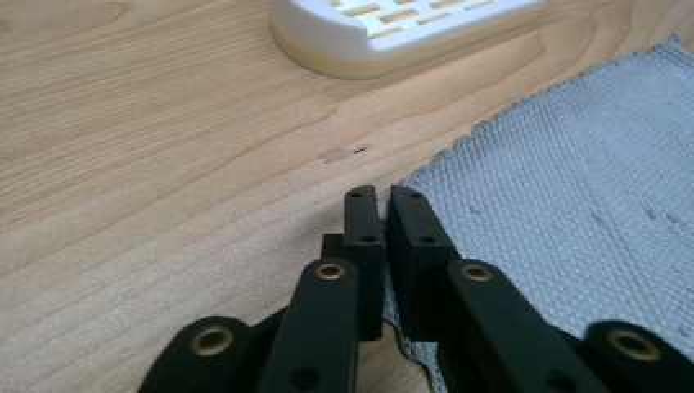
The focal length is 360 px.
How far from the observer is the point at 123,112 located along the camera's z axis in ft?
0.406

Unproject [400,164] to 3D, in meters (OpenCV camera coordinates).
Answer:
(0.019, -0.012, 0.131)

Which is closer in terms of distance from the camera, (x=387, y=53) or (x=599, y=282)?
(x=599, y=282)

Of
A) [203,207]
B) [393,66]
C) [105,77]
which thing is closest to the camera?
[203,207]

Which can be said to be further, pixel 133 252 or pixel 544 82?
pixel 544 82

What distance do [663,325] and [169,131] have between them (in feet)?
0.571

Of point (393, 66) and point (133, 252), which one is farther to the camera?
point (393, 66)

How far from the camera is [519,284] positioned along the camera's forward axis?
10.7cm

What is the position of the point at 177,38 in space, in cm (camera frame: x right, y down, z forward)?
(-7.1, -6.6, 14.8)

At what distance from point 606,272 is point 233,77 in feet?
0.504

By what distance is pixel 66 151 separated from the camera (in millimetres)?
112

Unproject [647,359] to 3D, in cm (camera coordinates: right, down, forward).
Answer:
(4.4, 2.4, 5.2)

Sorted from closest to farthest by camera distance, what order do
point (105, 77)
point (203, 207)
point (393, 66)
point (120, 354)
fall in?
point (120, 354) < point (203, 207) < point (105, 77) < point (393, 66)

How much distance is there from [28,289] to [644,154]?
8.90 inches

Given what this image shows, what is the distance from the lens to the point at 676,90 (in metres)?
0.186

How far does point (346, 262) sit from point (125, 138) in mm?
94

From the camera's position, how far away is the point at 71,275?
0.306 ft

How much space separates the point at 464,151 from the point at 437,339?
8.3 cm

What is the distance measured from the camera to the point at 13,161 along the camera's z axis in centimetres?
10.8

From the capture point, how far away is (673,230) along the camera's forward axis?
0.443ft

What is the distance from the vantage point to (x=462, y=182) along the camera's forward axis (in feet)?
0.401

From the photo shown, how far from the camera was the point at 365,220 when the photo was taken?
3.33 inches

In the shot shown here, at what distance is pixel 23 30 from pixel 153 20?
0.149 feet
